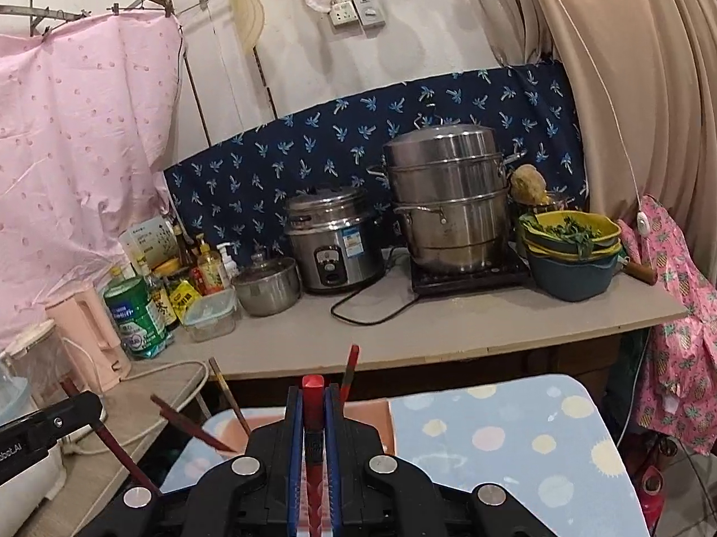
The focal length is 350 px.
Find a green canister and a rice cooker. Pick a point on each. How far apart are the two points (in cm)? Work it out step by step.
Green canister: at (141, 325), depth ≈ 84.5 cm
Rice cooker: at (329, 231), depth ≈ 84.9 cm
Offset across the image ≈ 54.7 cm
Depth offset = 84.9 − 84.5 = 0.4 cm
Total distance = √(offset across the image² + depth offset²) = √(54.7² + 0.4²) = 54.7 cm
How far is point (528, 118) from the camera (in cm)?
77.5
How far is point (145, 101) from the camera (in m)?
0.964
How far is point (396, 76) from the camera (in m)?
0.946
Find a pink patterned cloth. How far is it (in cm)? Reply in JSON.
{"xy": [29, 223], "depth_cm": 63.3}
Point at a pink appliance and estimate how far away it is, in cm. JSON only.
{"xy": [94, 348], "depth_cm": 68.1}
